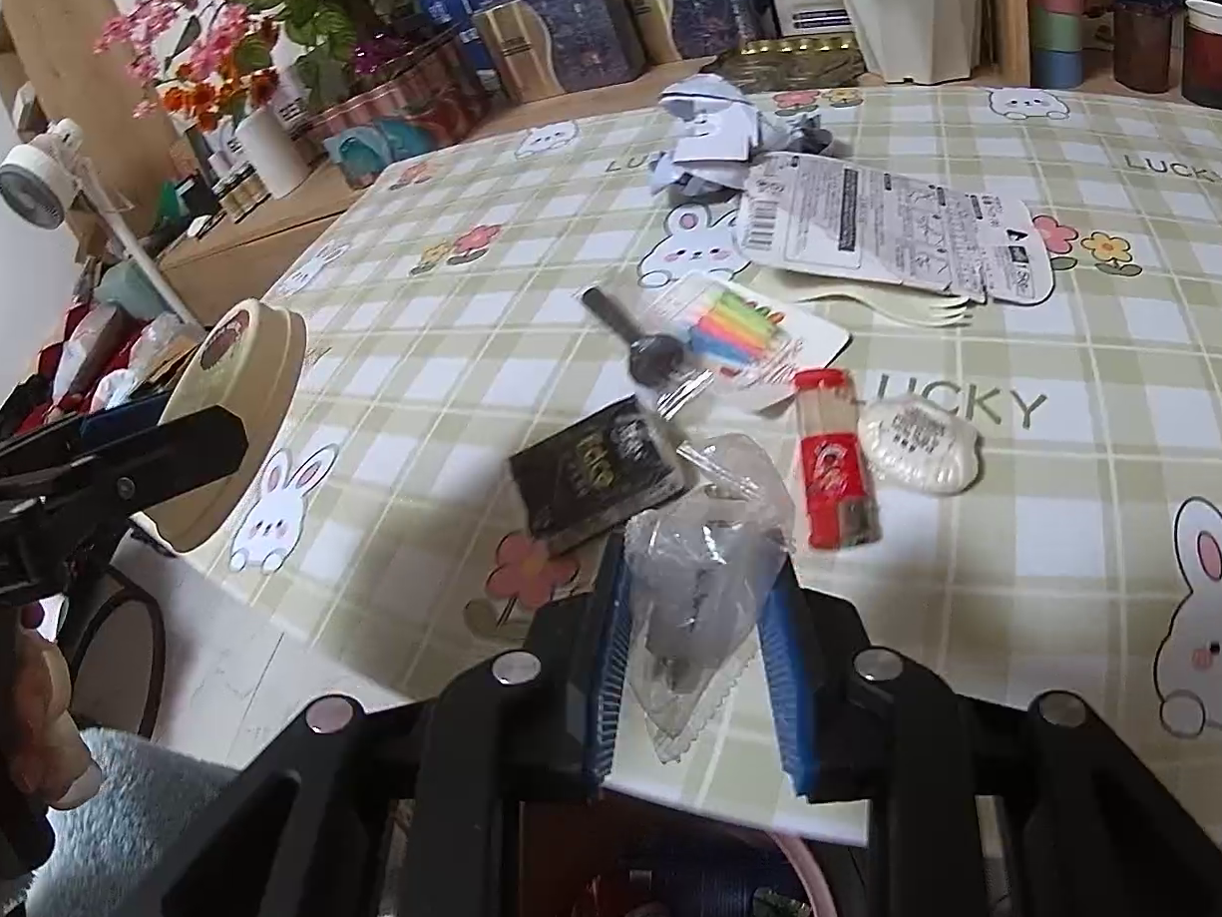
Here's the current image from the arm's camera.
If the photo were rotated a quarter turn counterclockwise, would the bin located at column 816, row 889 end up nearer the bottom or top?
top
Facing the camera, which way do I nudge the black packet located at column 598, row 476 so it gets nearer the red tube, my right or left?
left
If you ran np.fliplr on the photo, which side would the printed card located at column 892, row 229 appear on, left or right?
left
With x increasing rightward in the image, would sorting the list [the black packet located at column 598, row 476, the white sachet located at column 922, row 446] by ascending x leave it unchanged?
yes
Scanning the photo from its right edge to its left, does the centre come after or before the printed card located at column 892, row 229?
after
